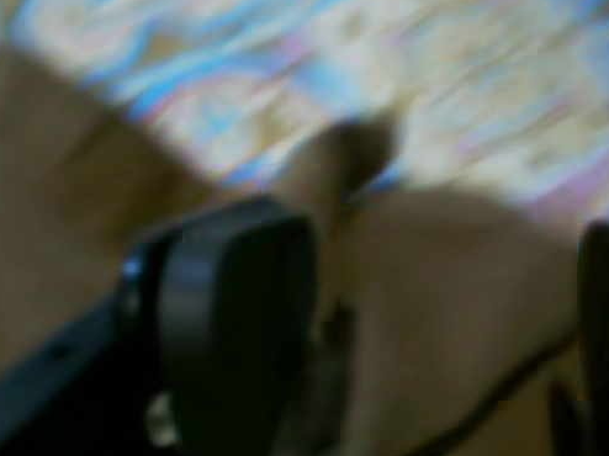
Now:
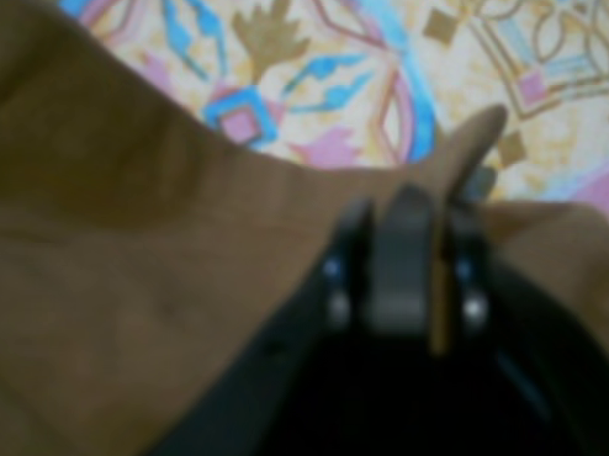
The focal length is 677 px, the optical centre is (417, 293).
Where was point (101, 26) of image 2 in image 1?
[154, 126]
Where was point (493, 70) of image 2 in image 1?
[432, 138]
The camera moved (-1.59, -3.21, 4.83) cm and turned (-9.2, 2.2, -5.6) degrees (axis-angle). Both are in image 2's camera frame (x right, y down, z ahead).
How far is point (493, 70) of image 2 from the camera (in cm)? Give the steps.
Match in image 1: (432, 138)
Lens distortion: small
Without the rotation = (432, 138) rotated by (9.2, -2.2, 5.6) degrees = (427, 20)
Parallax in x = 427 - 493 = -66 px
Pixels from centre = 427 - 417 = 10 px
Depth = (focal length × move right - pixels from centre × move ahead) / parallax = (677 × (-1.59) - 10 × 4.83) / (-66) = (-1076.43 - 48.3) / (-66) = -1124.73 / (-66) = 17.0 cm
